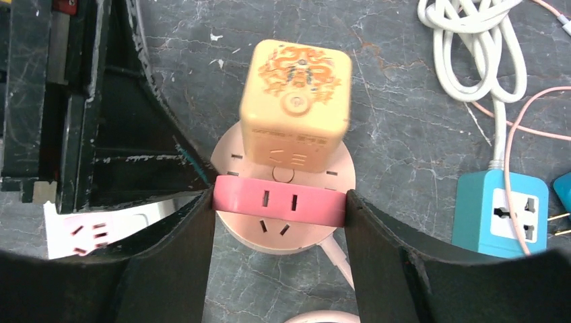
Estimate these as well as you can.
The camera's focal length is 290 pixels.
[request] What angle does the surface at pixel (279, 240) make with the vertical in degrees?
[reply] 84 degrees
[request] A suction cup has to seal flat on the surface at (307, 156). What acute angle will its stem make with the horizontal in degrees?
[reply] 11 degrees
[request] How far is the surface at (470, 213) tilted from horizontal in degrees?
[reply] 90 degrees
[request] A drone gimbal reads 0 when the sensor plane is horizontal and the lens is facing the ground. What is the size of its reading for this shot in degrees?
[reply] 10 degrees
